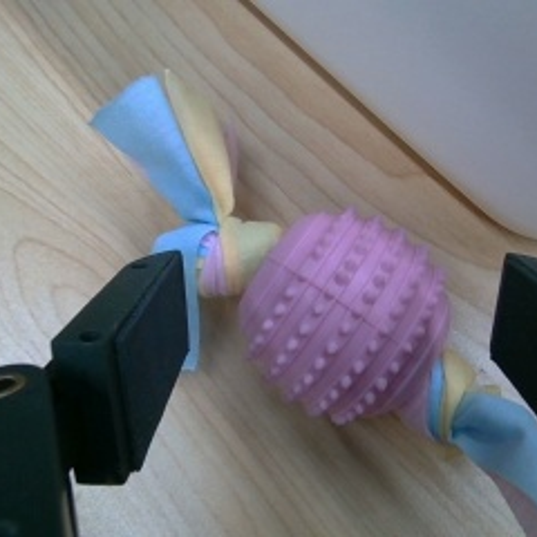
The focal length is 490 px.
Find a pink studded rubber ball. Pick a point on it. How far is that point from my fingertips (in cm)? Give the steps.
Where the fingertips would meet: pixel (339, 296), depth ~ 11.2 cm
Pink studded rubber ball: pixel (343, 307), depth ~ 11.1 cm
Forward = object depth - fingertip depth = 11.1 - 11.2 = -0.1 cm
Right of the fingertips ~ 0.1 cm
Down from the fingertips ~ 0.2 cm
Total distance = sqrt(forward**2 + right**2 + down**2) = sqrt((-0.1)**2 + 0.1**2 + 0.2**2) = 0.2 cm
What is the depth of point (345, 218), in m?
0.12
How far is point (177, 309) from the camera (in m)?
0.08
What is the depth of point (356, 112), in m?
0.19
